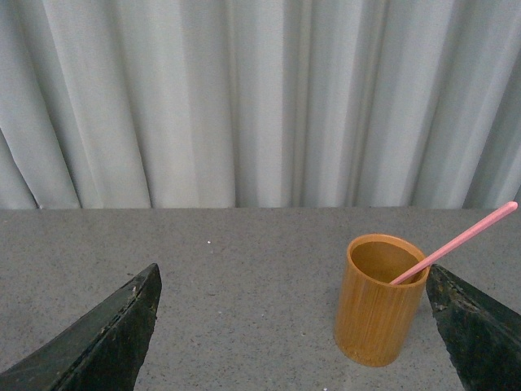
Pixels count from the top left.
Operator: how far away is the round orange-brown wooden holder from the camera in this shot
Robot: 32.4 centimeters
Operator: Longest visible extent of the round orange-brown wooden holder?
Robot: 14.8 centimeters
Operator: From this photo, how wide is the round orange-brown wooden holder?
Robot: 7.7 centimeters
Operator: Along the viewing direction, how far away is the thin pink plastic chopstick?
Robot: 30.7 centimeters
